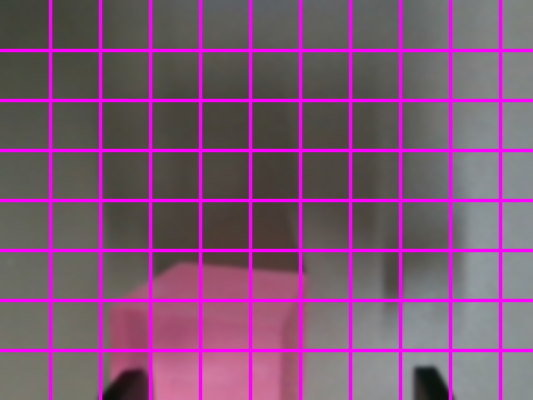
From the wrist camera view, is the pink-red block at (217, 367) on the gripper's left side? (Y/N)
Y.
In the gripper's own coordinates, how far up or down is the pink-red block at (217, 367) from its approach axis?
Up 0.012m.
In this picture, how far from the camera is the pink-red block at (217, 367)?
0.144m.
